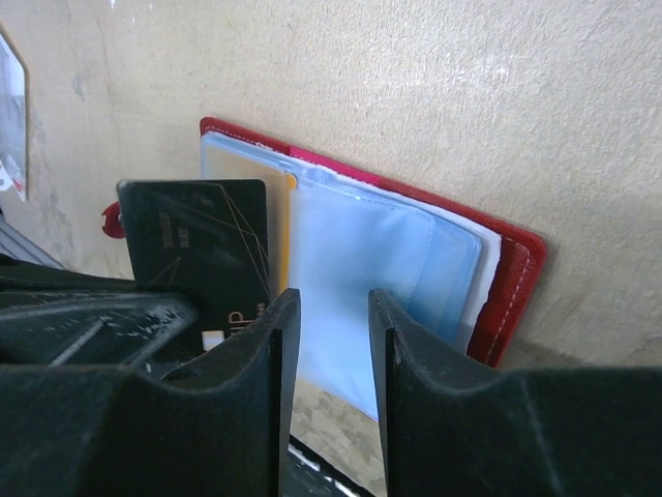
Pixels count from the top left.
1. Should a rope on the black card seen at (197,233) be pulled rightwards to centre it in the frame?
yes
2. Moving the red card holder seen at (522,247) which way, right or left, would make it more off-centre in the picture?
right
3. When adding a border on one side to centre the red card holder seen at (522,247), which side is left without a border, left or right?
left
